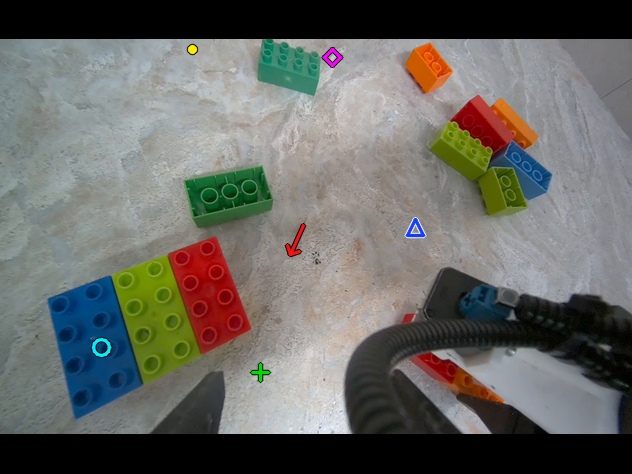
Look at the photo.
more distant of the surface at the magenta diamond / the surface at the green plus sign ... the surface at the magenta diamond
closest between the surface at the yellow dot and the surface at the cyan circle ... the surface at the cyan circle
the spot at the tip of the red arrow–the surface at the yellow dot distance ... 0.224 metres
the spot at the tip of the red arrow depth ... 0.199 metres
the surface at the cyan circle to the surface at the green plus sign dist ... 0.097 metres
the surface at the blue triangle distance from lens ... 0.242 metres
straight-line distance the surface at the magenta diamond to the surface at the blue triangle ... 0.215 metres
